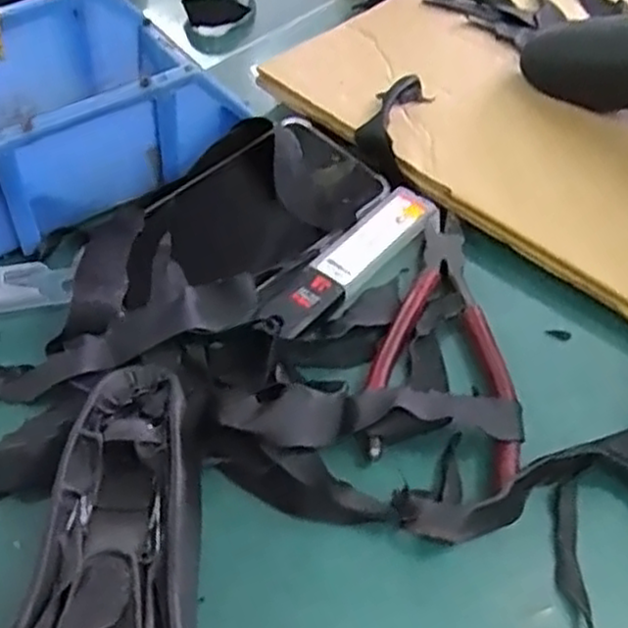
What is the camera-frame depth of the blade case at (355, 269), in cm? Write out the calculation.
Edge pixels: (266, 319), (423, 198)
Real span across the view ≈ 10.1 cm
Apparent span = √((423 - 266)² + (319 - 198)²) = 198 px
Focal length ≈ 740 px
Depth = focal length × real span / apparent span = 740 × 10.1 / 198 = 37.7 cm
